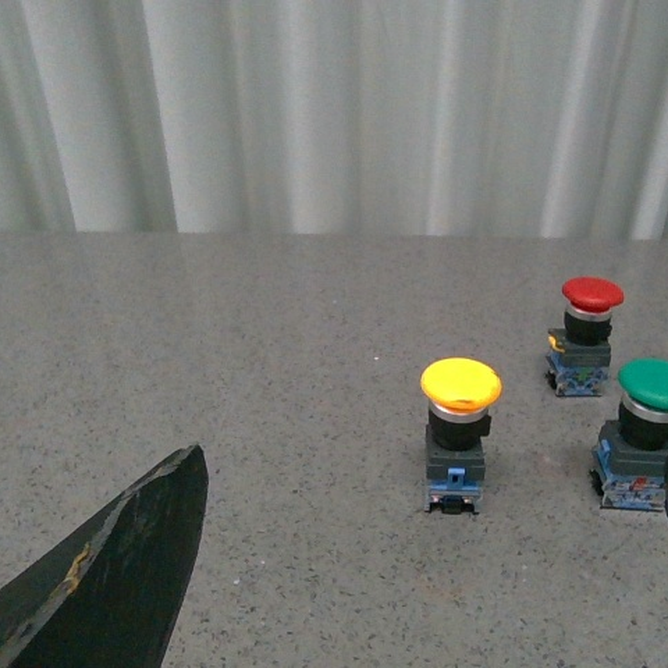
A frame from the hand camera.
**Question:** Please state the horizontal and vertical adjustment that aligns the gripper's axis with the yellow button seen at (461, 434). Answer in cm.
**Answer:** Move the gripper 3.2 cm right and 10.7 cm down.

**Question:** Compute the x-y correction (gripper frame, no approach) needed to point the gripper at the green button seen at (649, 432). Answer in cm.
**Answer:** To center the green button seen at (649, 432) on the tool axis, the gripper moves 12.5 cm right and 10.8 cm down.

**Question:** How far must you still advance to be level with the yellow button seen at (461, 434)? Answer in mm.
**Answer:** Something like 132 mm.

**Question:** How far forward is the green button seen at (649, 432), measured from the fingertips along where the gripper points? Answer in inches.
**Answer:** Something like 5.3 in.

